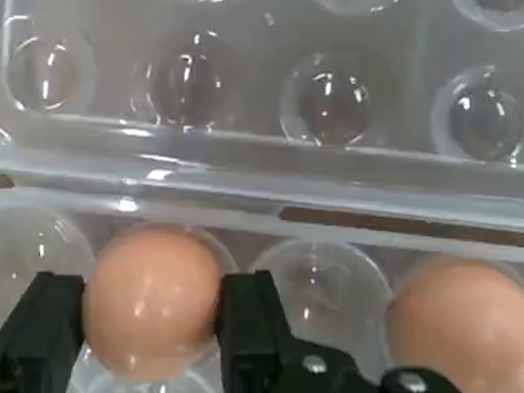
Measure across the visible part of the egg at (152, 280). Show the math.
Physical size: about 3.7 cm
Edge pixels: (152, 227), (152, 380)
Apparent size = 380 - 227 = 153 px
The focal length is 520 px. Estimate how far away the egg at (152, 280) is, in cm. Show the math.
Distance from the camera = focal length * physical size / apparent size = 520 * 3.7 / 153 = 12.6 cm
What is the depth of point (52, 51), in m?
0.169
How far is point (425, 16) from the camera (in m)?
0.162
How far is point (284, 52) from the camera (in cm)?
16.5
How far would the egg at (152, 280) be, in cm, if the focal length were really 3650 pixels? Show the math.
Distance from the camera = focal length * physical size / apparent size = 3650 * 3.7 / 153 = 88.3 cm
